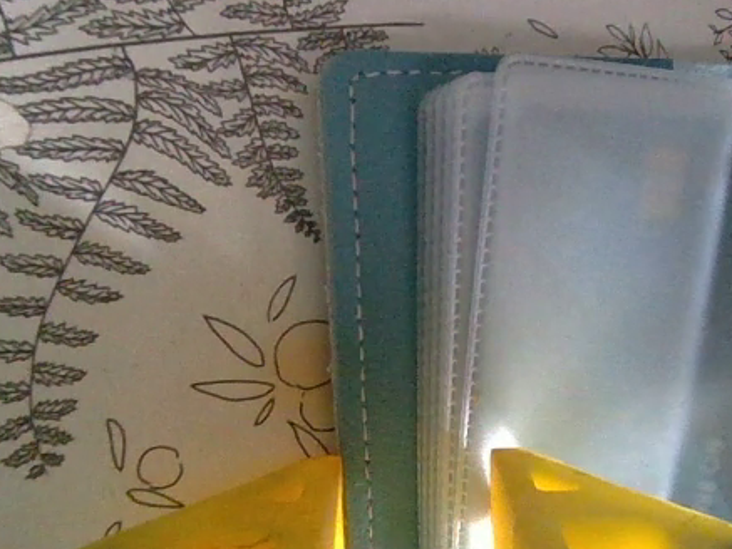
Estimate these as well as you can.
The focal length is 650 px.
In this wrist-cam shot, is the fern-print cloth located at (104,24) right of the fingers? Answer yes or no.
no
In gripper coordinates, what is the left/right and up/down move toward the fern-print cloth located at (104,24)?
3.9 cm left / 6.2 cm up
